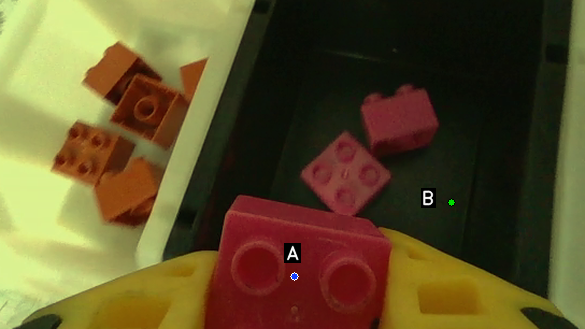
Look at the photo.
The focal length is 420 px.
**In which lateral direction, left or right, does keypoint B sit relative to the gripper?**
right

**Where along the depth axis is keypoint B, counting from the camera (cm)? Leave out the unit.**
20.5

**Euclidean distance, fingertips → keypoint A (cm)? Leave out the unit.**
2.3

